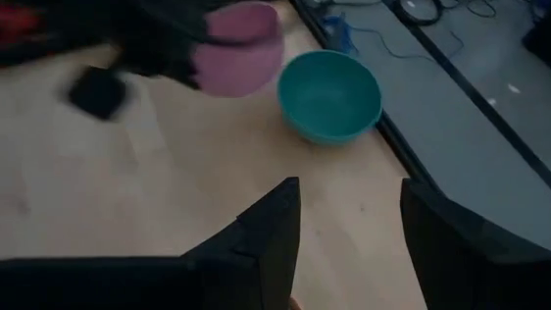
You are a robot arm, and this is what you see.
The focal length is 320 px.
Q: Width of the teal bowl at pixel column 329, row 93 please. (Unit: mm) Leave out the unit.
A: 160
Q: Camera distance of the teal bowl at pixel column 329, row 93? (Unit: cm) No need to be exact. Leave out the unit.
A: 53
